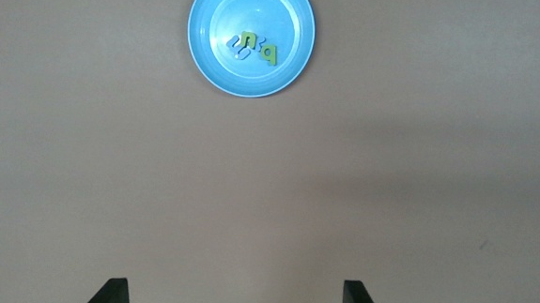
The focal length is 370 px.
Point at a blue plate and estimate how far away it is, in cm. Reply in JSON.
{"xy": [252, 28], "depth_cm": 58.1}
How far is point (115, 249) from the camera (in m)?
0.690
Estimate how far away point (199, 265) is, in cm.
68.8
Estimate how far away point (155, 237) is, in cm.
68.0
